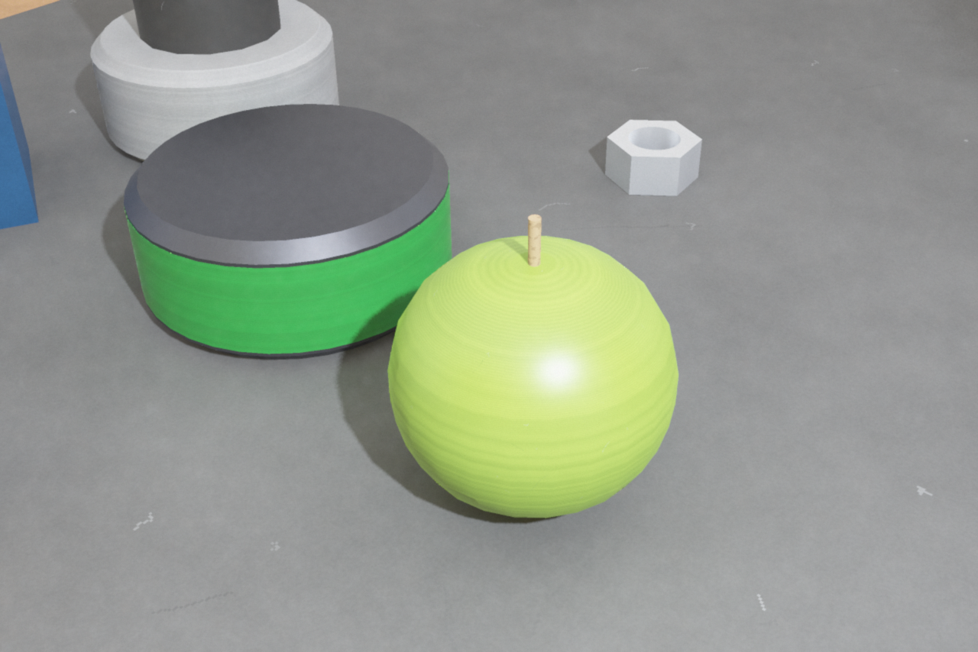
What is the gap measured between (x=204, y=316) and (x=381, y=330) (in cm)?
4.4

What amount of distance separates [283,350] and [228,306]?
0.018 meters

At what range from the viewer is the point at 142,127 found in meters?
0.365

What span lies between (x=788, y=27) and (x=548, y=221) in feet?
0.618

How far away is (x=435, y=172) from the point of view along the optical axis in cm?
29.8

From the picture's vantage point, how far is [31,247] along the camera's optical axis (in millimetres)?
336

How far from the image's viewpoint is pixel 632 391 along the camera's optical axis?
21.5 centimetres

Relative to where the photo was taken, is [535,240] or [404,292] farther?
[404,292]

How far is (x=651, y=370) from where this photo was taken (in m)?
0.219

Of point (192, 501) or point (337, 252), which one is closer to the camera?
point (192, 501)

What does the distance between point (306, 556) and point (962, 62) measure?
0.335 meters

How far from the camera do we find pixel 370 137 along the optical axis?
31.4 centimetres

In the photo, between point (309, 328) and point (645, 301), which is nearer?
point (645, 301)

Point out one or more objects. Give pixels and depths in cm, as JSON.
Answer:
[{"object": "can", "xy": [289, 228], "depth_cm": 27.4}]

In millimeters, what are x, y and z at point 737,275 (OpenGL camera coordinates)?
(69, 14, -320)

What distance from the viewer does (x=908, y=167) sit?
1.217ft

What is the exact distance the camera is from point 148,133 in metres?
0.365

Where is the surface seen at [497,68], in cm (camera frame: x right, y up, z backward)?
(0.3, 9.9, -44.1)
